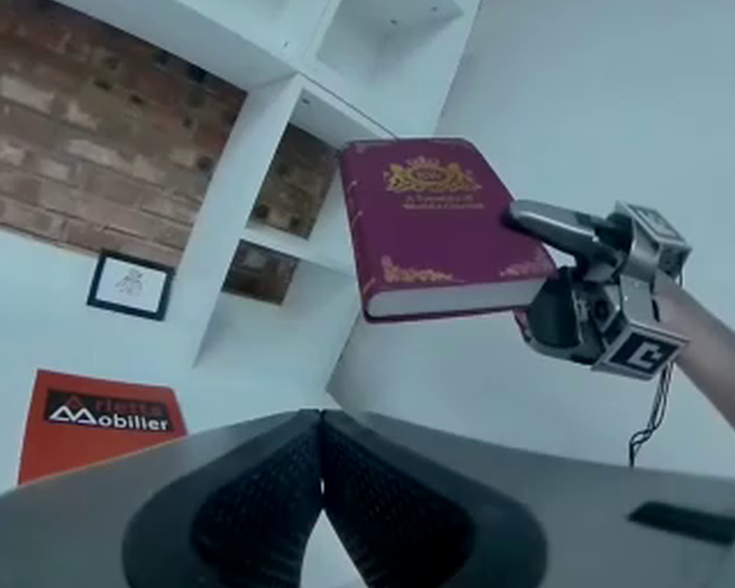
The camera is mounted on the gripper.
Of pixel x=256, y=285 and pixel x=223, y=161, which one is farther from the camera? Probably pixel x=256, y=285.
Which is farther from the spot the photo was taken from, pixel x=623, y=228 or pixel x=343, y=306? I'd go with pixel x=343, y=306.
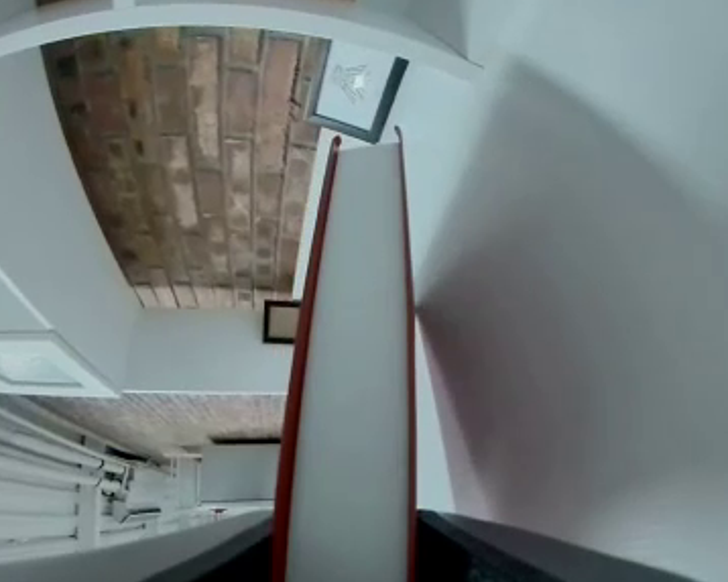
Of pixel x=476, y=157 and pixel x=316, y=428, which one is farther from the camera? Probably pixel x=476, y=157.
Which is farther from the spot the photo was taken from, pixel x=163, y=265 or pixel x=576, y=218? I'd go with pixel x=163, y=265.
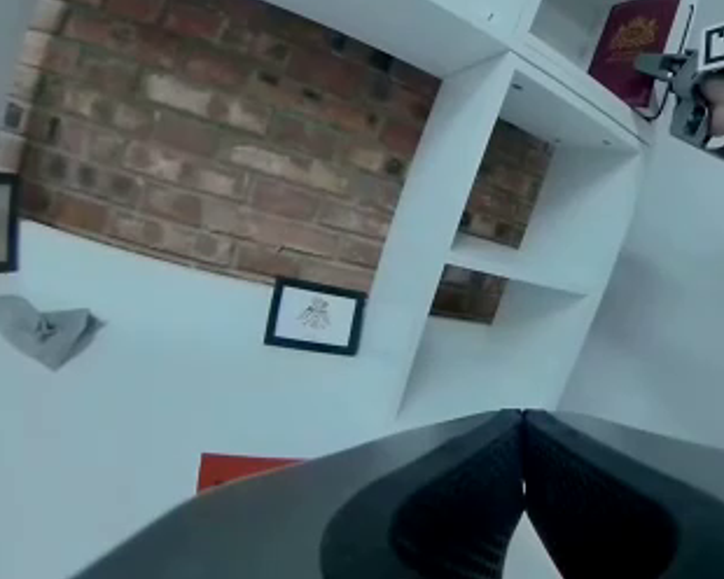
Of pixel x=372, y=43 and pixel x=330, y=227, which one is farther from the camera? Probably pixel x=330, y=227.
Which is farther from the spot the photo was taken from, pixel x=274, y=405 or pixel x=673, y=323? I'd go with pixel x=673, y=323.
